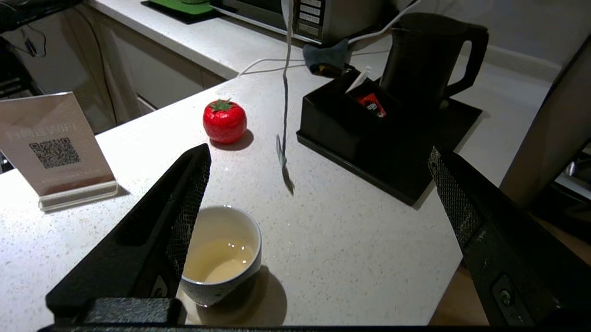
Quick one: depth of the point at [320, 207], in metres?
0.452 m

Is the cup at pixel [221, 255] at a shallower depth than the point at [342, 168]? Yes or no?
yes

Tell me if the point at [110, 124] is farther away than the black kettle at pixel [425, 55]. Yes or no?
yes

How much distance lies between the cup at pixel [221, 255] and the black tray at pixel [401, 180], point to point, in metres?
0.306 m

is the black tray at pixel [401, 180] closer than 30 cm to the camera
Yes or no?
no

